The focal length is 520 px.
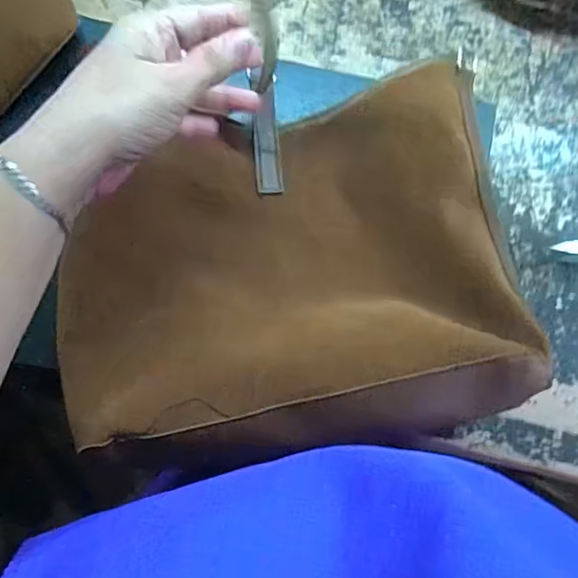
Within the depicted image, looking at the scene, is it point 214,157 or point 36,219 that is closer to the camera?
point 36,219

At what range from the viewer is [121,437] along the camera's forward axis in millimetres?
315

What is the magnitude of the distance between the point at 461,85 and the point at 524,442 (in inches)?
12.17

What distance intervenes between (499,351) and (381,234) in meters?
0.125

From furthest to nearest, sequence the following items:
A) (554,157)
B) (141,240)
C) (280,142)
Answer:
(554,157)
(280,142)
(141,240)

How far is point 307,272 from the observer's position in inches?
15.10

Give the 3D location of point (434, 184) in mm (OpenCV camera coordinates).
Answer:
(114, -81, 414)

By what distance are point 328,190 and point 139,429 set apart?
0.226 meters

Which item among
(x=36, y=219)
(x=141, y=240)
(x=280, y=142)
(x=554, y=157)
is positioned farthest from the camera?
(x=554, y=157)

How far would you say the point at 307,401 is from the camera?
31.8 centimetres

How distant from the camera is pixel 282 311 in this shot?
1.195 feet

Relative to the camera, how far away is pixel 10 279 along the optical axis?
24.5cm

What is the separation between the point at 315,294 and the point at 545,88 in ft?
1.095

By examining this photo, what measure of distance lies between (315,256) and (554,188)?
10.28 inches

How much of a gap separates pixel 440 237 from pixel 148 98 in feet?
0.761

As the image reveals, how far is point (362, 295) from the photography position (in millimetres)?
378

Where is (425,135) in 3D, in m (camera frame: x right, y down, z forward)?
(0.110, -0.123, 0.429)

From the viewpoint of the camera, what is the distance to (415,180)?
0.415 meters

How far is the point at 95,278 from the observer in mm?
361

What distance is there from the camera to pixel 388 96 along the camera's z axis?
440mm

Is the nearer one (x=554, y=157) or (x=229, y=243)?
(x=229, y=243)

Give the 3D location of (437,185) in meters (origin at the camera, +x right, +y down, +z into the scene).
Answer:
(0.117, -0.080, 0.414)

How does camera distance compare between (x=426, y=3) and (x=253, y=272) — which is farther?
(x=426, y=3)
